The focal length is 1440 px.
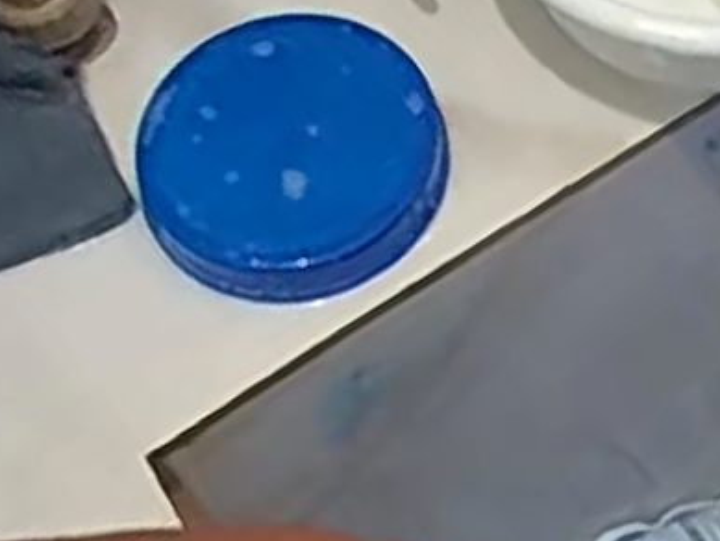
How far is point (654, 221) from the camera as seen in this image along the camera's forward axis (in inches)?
24.78

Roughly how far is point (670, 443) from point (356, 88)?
1.074 feet

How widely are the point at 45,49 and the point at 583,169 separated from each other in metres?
0.235

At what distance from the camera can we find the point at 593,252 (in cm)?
62.5

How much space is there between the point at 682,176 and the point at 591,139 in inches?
2.43

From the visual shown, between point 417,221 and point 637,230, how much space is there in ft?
0.380

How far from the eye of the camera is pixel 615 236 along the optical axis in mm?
626

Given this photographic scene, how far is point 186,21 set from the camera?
655 millimetres

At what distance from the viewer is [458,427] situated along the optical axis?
2.183 feet

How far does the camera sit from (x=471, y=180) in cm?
58.3

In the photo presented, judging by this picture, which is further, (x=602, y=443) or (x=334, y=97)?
(x=602, y=443)

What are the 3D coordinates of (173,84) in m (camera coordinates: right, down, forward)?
(-0.077, -0.077, 0.597)

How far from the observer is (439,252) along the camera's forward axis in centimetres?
57.2

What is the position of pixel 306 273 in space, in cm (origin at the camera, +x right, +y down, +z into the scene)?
(-2.0, 0.1, 55.9)

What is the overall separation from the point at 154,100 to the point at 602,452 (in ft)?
1.066

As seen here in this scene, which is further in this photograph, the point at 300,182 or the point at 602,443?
the point at 602,443

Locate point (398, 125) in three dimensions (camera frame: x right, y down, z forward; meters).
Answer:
(0.015, -0.058, 0.575)

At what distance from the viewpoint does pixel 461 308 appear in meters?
0.603

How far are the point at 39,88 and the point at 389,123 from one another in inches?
6.15

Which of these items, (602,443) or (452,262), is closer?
(452,262)

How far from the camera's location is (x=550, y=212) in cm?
58.7
